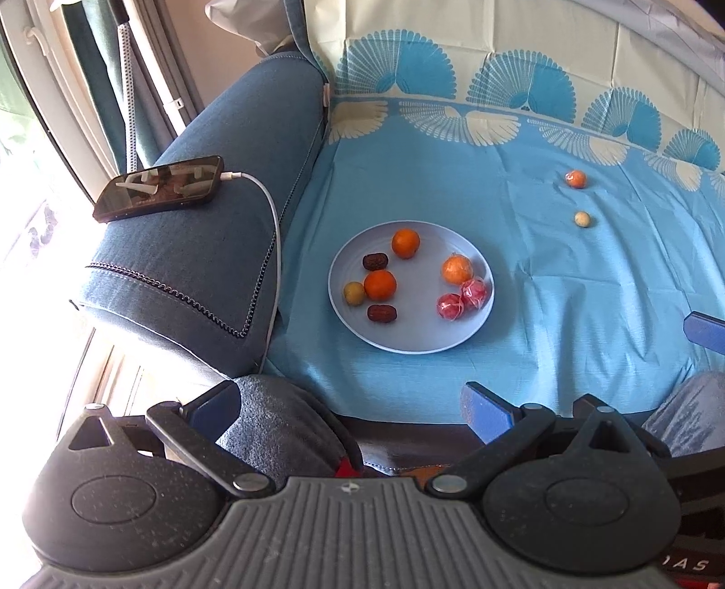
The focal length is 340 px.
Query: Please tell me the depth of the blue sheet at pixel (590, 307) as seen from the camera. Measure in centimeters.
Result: 37.3 centimeters
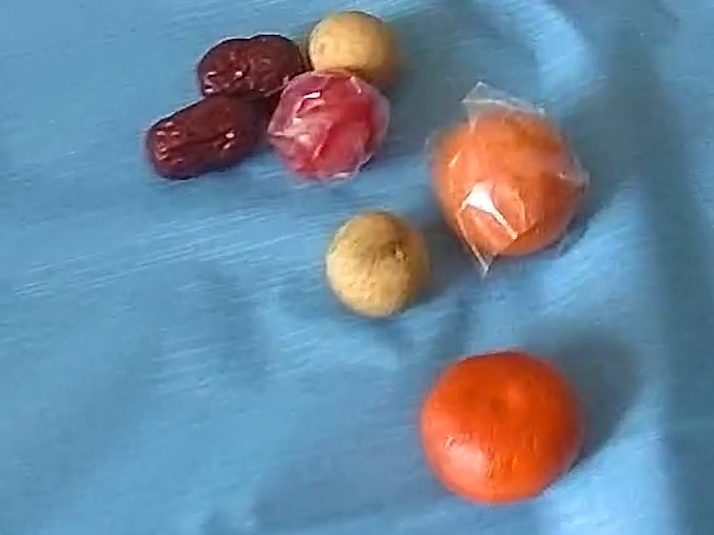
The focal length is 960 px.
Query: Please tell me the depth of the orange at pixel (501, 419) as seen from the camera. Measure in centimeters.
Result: 21.7 centimeters
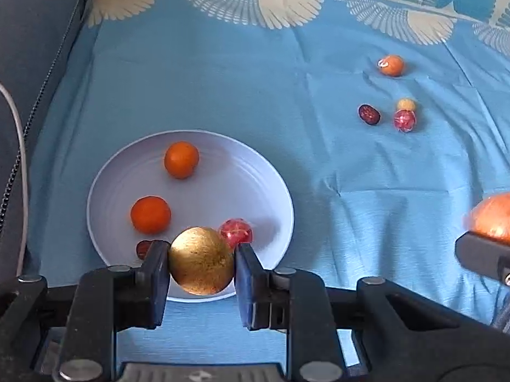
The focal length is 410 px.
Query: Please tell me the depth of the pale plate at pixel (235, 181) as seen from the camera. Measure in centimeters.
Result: 43.8 centimeters
